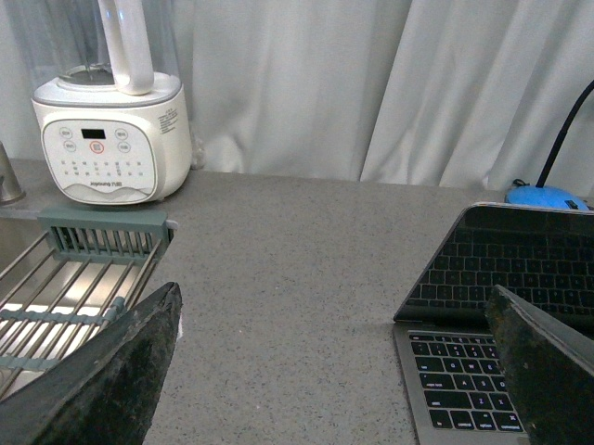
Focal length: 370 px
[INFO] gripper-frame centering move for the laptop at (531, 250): right 17.6 cm, down 9.4 cm
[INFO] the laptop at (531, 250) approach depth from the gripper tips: 16.4 cm
